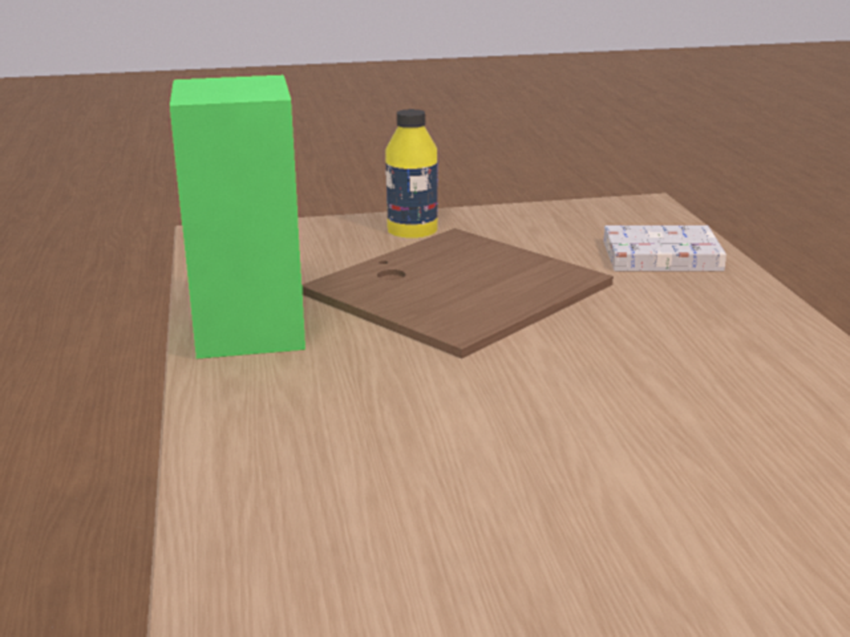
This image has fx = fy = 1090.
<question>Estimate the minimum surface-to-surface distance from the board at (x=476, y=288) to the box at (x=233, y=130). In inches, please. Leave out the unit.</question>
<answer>1</answer>
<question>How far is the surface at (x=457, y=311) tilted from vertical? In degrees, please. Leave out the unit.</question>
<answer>90</answer>
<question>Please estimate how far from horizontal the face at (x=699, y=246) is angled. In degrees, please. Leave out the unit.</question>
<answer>0</answer>
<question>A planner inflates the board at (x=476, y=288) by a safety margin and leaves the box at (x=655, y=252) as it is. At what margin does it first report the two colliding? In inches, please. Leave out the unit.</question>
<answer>1</answer>
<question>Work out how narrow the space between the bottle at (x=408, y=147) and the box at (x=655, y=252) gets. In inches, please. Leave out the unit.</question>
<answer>7</answer>
